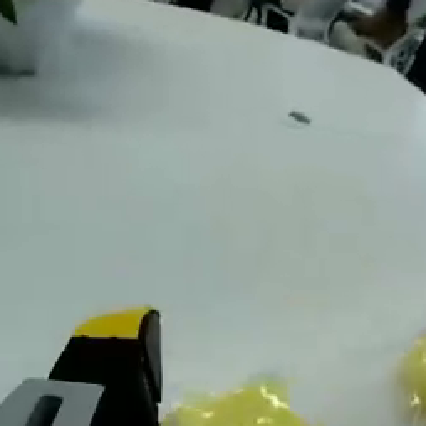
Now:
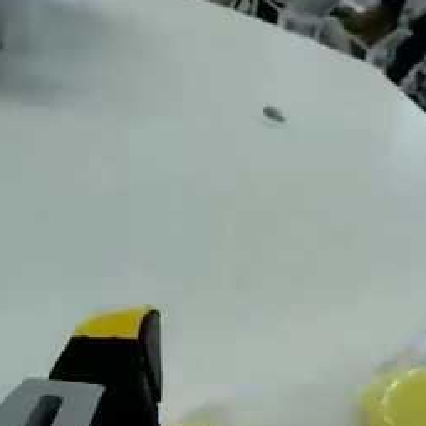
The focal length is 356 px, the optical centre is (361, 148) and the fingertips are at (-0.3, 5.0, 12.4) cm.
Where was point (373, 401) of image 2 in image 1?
[414, 362]
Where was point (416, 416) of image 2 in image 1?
out of view
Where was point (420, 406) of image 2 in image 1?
out of view
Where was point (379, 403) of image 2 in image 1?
[422, 361]
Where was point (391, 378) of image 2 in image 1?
out of view
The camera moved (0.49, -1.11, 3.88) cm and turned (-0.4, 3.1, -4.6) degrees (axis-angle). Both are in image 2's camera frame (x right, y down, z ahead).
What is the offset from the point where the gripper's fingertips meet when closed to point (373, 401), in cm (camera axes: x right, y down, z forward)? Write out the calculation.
Match in image 1: (414, 362)
Lens distortion: too large to triangulate
Depth by eye ≈ 21.0 cm
Right of the camera ≈ 0.8 cm
Down from the camera ≈ 18.3 cm
Offset = (right, down, depth) - fingertips = (0.8, 18.3, 21.0) - (-0.3, 5.0, 12.4) = (1.1, 13.3, 8.6) cm
Between the fingers? no
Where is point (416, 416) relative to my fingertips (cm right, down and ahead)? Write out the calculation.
Match in image 1: out of view, so can't triangulate
Depth by eye ≈ 20.0 cm
Right of the camera ≈ 3.9 cm
Down from the camera ≈ 19.3 cm
Offset = (right, down, depth) - fingertips = (3.9, 19.3, 20.0) - (-0.3, 5.0, 12.4) = (4.2, 14.3, 7.6) cm
Between the fingers? no
